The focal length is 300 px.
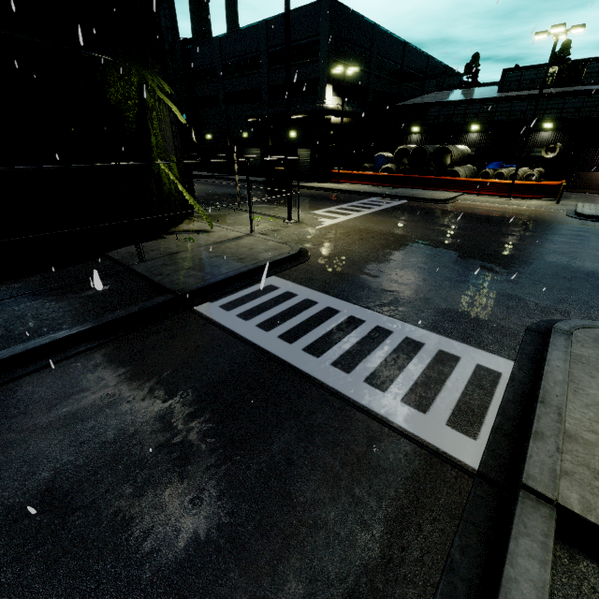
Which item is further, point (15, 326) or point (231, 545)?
point (15, 326)

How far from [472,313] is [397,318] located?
77.5 inches

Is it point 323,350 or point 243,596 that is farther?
point 323,350

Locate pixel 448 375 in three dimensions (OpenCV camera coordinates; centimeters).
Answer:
(269, 138, 540)

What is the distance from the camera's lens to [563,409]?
4.34 metres

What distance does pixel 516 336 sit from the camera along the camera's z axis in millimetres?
6535

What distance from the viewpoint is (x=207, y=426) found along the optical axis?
14.4 feet

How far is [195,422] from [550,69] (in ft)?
134

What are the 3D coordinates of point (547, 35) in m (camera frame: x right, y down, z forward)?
(15.46, -16.51, 18.70)

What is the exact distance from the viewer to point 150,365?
562 cm

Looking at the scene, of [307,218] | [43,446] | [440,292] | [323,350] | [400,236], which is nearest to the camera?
[43,446]

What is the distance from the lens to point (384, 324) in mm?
6961

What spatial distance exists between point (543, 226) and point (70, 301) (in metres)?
20.7

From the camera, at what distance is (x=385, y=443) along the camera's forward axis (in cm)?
416

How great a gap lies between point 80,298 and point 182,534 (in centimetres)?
694

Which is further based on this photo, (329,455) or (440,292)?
(440,292)

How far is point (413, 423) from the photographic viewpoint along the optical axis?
4.46 meters

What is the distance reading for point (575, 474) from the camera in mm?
3500

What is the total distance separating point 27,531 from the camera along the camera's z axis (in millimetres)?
3197

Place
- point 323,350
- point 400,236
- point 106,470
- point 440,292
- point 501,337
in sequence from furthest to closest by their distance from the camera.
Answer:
point 400,236 > point 440,292 > point 501,337 > point 323,350 > point 106,470

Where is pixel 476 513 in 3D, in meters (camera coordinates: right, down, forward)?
(1.96, 2.36, 3.31)

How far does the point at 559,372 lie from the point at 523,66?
37262 mm

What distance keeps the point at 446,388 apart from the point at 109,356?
6283 millimetres
